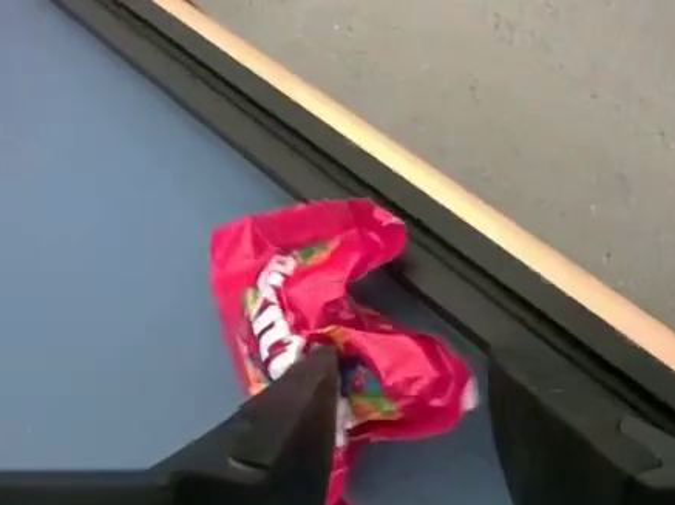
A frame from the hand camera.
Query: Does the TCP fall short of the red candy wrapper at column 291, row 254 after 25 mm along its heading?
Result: no
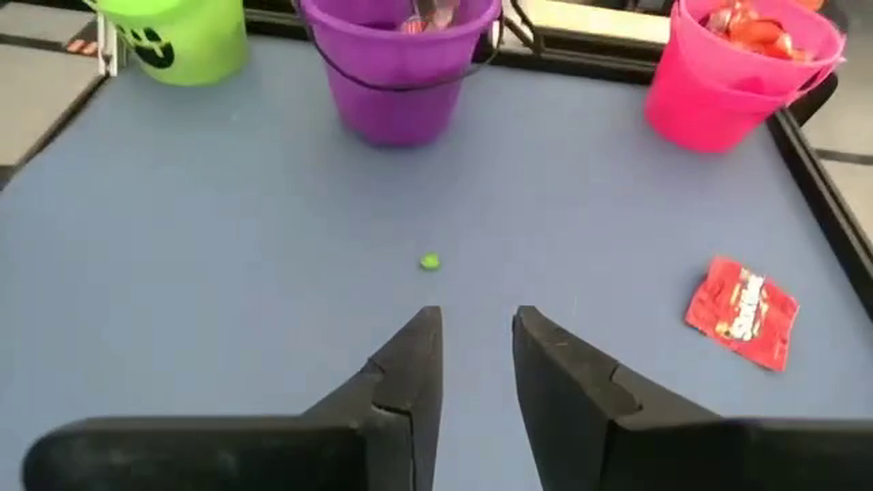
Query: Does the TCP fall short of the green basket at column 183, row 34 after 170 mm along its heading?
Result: yes
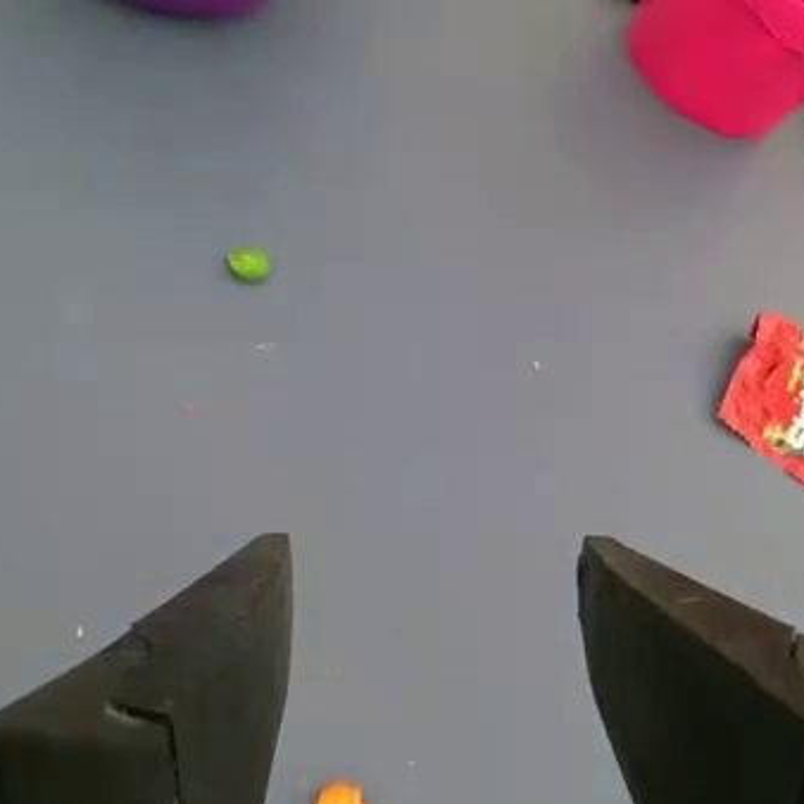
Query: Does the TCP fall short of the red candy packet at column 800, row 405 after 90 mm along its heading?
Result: yes
